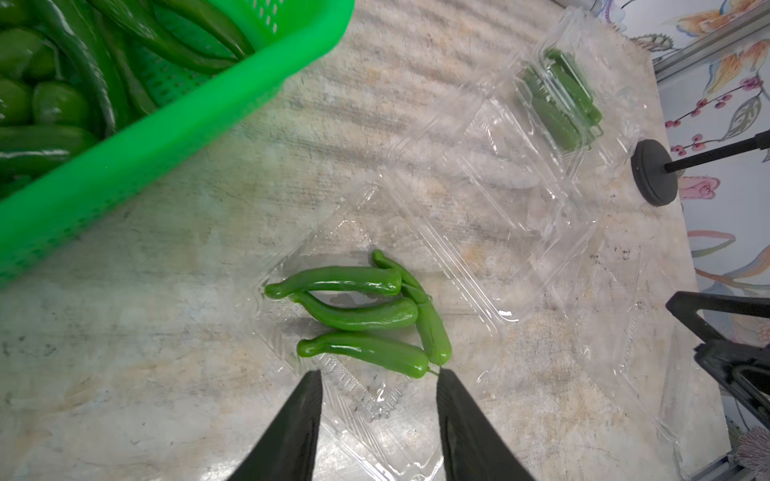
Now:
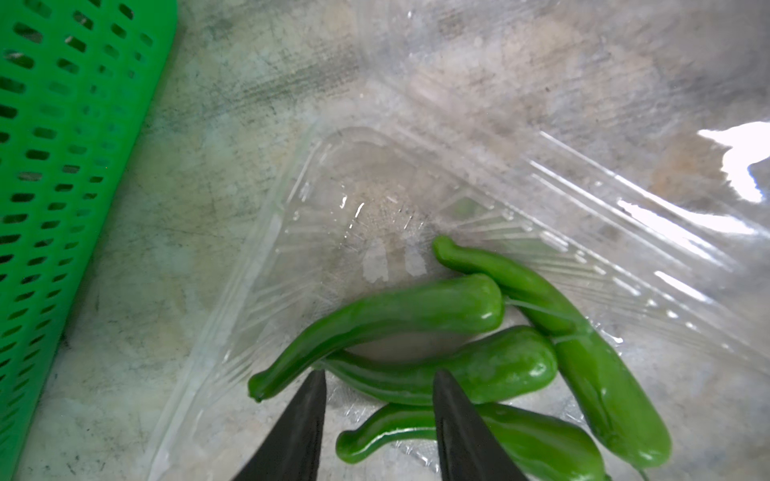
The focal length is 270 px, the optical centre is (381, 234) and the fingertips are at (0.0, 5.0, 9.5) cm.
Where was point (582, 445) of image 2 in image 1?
[420, 353]
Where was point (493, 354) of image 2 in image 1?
[393, 304]
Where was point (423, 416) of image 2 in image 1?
[349, 337]
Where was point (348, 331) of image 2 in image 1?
[324, 278]
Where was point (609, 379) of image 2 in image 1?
[435, 323]
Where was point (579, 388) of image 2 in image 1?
[424, 327]
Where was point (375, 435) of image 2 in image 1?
[320, 345]
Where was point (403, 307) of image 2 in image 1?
[356, 274]
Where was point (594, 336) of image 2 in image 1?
[433, 305]
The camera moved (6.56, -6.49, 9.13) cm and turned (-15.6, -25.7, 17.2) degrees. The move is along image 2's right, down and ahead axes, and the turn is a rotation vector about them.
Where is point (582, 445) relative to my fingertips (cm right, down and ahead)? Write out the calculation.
Match in image 1: (420, 353)
Lens distortion: small
Without the rotation = (420, 353) rotated by (15.6, 25.7, -17.2) degrees = (582, 250)
Shift in y = 250 − 445 = -195 px
Pixels from centre = 250 − 234 = 16 px
Depth = (focal length × move down − pixels from centre × move ahead) / shift = (270 × (-6.49) − 16 × 9.13) / (-195) = (-1752.3 − 146.08) / (-195) = -1898.38 / (-195) = 9.7 cm
Right of the camera ≈ 7.3 cm
Down from the camera ≈ 7.2 cm
From the fingertips = (right, down, depth) − fingertips = (7.3, 7.2, 9.7) − (0.0, 5.0, 9.5) = (7.3, 2.2, 0.2) cm
Would closing now pinch that exact spot? no
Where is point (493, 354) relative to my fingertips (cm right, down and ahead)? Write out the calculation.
Match in image 1: (393, 304)
Lens distortion: small
Without the rotation = (393, 304) rotated by (15.6, 25.7, -17.2) degrees = (534, 206)
Shift in y = 206 − 354 = -148 px
Pixels from centre = 206 − 234 = -28 px
Depth = (focal length × move down − pixels from centre × move ahead) / shift = (270 × (-6.49) − (-28) × 9.13) / (-148) = (-1752.3 − (-255.64)) / (-148) = -1496.66 / (-148) = 10.1 cm
Right of the camera ≈ 4.2 cm
Down from the camera ≈ 4.2 cm
From the fingertips = (right, down, depth) − fingertips = (4.2, 4.2, 10.1) − (0.0, 5.0, 9.5) = (4.2, -0.8, 0.6) cm
Would closing now pinch that exact spot? maybe
